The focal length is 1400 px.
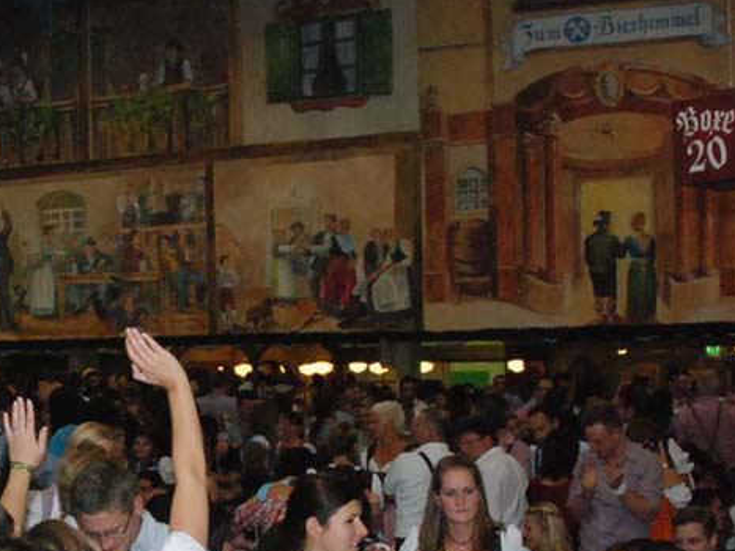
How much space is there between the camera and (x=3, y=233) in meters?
20.7

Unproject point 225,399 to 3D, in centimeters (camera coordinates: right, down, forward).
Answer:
(-138, 120, 1367)

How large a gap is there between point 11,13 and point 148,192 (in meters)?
3.59

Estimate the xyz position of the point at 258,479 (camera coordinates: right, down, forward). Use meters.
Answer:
(-0.65, 1.23, 8.43)

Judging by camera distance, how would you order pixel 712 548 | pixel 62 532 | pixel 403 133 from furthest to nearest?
pixel 403 133
pixel 712 548
pixel 62 532

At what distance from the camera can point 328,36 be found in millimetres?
19267

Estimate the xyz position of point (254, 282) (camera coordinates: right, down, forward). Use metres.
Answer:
(-1.57, 0.09, 19.43)

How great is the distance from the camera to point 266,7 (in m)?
19.6

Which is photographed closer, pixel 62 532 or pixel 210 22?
pixel 62 532

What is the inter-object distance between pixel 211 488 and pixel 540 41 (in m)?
11.3

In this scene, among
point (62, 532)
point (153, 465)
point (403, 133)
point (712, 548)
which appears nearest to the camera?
point (62, 532)

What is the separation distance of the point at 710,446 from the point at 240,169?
9.82 meters

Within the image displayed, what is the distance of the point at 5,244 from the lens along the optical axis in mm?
20711

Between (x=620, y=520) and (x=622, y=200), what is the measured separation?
10.6 meters

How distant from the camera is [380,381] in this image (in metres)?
18.3

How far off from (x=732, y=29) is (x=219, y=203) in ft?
22.3

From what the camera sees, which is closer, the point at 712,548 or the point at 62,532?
the point at 62,532

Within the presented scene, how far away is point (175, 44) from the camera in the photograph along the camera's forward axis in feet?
65.6

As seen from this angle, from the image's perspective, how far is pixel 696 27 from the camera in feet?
58.0

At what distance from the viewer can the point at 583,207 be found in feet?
59.5

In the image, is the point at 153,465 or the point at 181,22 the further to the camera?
the point at 181,22

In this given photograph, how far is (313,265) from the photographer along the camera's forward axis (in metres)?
19.2

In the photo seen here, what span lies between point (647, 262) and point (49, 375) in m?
8.49
